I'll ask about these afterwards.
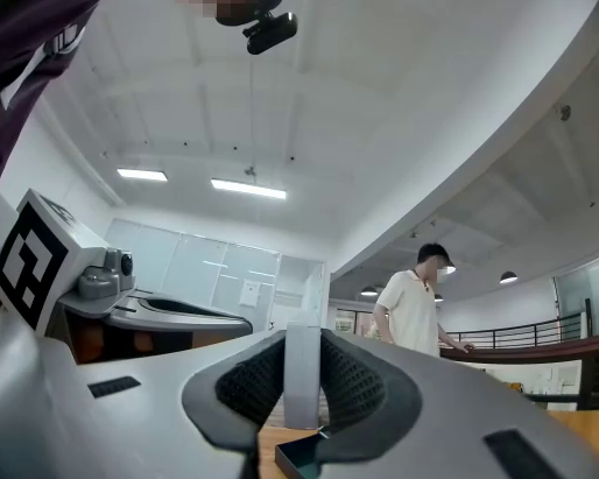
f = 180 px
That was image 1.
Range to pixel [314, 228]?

Approx. 13.1 feet.

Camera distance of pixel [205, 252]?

Approx. 11.5 feet.

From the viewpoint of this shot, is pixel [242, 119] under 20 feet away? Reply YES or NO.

YES.

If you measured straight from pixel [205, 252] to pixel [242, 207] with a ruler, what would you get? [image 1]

Approx. 4.3 feet.

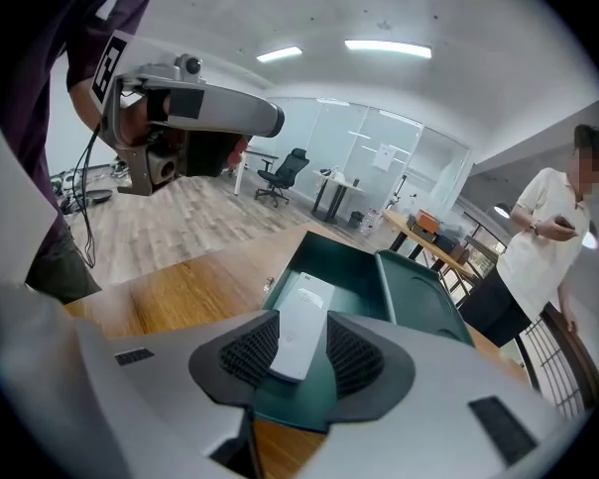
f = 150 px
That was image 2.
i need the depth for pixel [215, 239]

Approx. 5.4 feet.

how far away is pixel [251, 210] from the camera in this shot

Approx. 7.9 feet.

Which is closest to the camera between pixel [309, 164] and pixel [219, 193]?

Pixel [219, 193].

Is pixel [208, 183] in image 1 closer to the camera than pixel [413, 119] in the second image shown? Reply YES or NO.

NO.

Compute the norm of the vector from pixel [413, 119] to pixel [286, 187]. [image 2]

Approx. 9.3 feet.

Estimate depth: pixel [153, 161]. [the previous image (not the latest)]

Approx. 10.9 feet.

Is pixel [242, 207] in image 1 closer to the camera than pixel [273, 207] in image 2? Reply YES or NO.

NO.

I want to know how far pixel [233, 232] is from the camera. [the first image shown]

Approx. 12.2 feet.

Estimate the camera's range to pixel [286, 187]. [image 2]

Approx. 9.6 feet.

